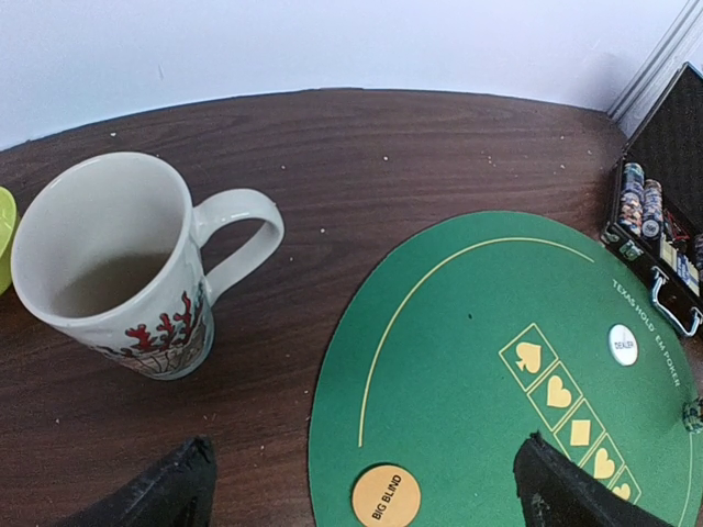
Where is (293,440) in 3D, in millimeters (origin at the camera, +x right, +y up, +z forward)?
(-47, -115, 234)

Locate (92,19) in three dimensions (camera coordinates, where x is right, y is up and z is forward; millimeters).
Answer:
(-272, 258, 242)

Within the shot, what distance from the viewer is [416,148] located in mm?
405

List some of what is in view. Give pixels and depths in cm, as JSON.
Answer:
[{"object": "patterned white mug", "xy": [111, 265], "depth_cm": 19.5}, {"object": "orange button", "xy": [385, 497], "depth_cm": 22.4}]

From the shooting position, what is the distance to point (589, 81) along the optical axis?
554 mm

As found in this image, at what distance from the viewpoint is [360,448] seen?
0.24m

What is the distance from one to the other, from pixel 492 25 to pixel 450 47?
72 mm

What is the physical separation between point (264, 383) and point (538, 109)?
1.953ft

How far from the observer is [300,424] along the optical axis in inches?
9.50

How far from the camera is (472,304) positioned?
31.7 cm

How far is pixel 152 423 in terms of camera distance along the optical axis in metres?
0.22

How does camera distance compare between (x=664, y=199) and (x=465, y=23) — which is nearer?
(x=465, y=23)

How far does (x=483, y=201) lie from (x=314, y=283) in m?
0.21

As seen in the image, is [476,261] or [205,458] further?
[476,261]

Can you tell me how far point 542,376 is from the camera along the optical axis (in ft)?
0.97

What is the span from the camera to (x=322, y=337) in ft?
0.91

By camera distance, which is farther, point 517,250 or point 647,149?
point 647,149

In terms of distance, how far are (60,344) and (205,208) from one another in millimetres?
192
